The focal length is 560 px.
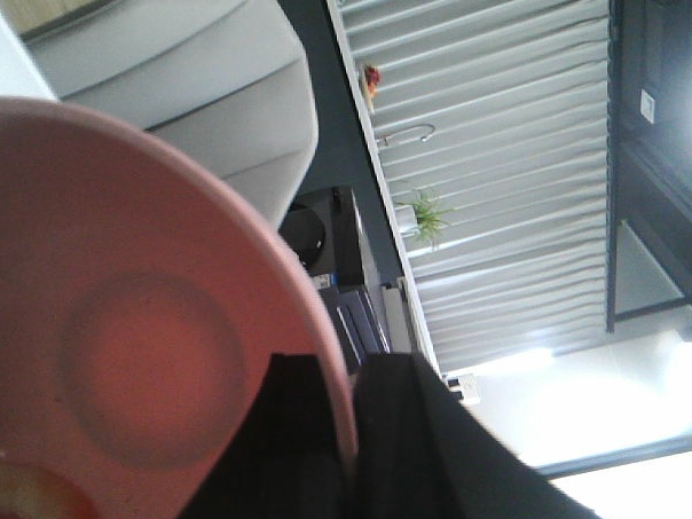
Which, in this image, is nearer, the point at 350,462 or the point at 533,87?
the point at 350,462

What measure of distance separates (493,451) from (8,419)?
14.6 cm

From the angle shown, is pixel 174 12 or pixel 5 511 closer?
pixel 5 511

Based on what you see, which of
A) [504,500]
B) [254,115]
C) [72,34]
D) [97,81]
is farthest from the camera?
[254,115]

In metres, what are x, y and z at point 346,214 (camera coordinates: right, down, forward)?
(0.002, -0.166, 2.085)

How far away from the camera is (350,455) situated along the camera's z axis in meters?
0.090

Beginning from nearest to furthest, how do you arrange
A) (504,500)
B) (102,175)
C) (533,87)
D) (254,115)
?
(504,500), (102,175), (254,115), (533,87)

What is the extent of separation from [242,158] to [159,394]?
2.924 feet

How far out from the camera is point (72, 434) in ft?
0.556

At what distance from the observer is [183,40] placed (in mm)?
865

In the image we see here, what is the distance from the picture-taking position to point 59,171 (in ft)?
0.424

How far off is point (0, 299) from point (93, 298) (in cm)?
2.4

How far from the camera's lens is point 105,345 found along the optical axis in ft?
0.535

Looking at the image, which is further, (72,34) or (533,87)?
(533,87)

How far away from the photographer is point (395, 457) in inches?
3.39

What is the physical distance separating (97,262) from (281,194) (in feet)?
2.877

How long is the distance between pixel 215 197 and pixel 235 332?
0.192ft

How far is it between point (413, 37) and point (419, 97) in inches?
16.01

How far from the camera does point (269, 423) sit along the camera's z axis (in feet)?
0.302

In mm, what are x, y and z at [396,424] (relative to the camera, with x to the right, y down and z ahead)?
(8, 27, 93)

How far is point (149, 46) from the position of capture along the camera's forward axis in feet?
2.733

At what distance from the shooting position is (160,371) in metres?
0.161

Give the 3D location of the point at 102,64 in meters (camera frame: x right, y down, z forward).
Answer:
(-0.357, -0.286, 0.821)
